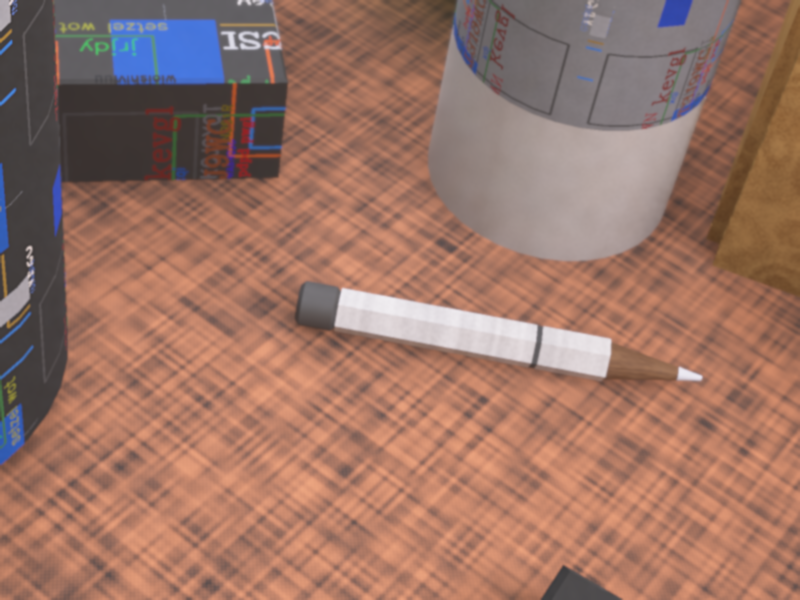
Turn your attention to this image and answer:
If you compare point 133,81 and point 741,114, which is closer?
point 133,81

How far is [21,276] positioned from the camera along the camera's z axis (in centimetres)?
25.4

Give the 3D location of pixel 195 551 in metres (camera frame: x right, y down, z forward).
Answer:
(-0.038, 0.047, 0.280)

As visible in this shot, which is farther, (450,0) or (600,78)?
(450,0)

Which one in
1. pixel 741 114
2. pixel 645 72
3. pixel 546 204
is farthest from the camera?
pixel 741 114

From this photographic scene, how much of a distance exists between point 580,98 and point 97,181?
0.370 ft

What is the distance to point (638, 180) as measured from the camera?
0.33m

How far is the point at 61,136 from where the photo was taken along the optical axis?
331 mm

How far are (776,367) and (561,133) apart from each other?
72mm

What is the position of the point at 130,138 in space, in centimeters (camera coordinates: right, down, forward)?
(-6.1, -3.6, 33.5)

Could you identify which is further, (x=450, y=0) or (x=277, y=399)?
(x=450, y=0)

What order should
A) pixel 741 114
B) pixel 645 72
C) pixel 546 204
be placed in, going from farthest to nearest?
pixel 741 114 → pixel 546 204 → pixel 645 72

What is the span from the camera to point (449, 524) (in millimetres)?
292

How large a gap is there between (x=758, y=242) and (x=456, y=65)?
0.08m

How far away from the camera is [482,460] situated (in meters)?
0.30

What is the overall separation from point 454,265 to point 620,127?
51 millimetres

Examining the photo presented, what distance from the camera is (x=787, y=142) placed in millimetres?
322

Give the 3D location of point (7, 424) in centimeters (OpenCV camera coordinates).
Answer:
(-7.2, 2.3, 27.4)

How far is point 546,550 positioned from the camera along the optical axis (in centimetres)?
29.1

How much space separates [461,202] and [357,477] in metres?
0.08

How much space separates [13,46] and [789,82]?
0.547 ft

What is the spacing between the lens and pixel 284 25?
394 mm

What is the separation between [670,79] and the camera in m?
0.31
